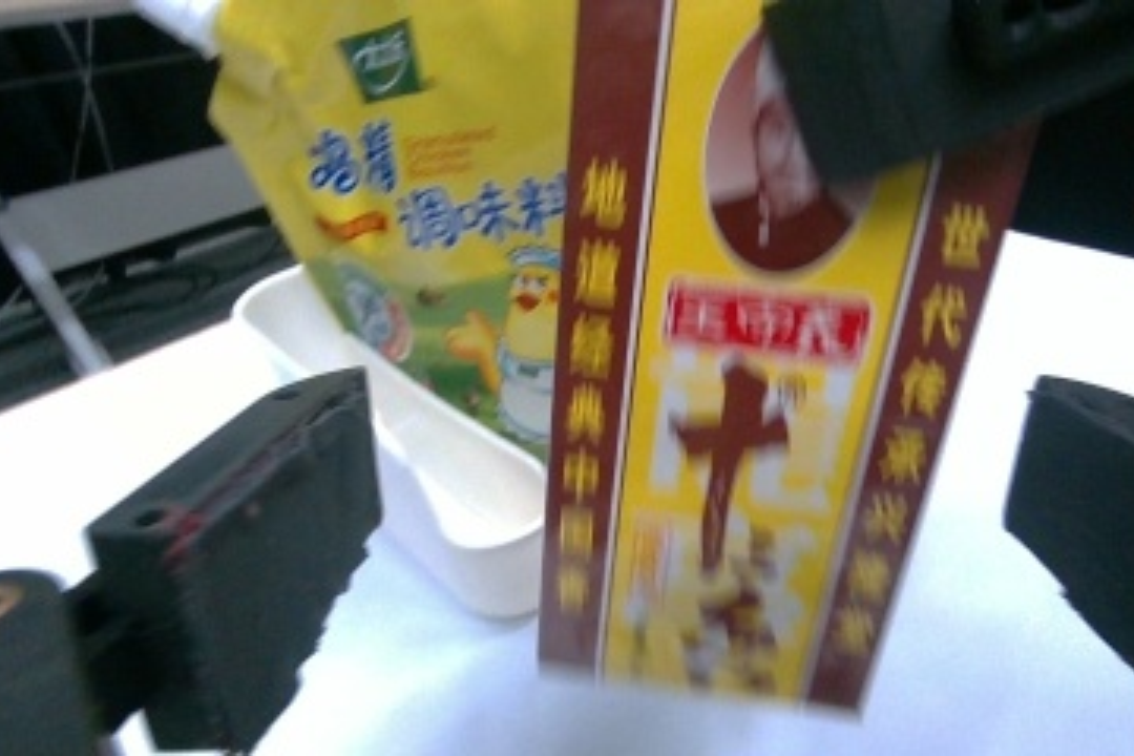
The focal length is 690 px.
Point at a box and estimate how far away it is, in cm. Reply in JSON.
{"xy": [770, 294], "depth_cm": 10.1}
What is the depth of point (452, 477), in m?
0.259
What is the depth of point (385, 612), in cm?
24.5
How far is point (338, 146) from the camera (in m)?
0.220
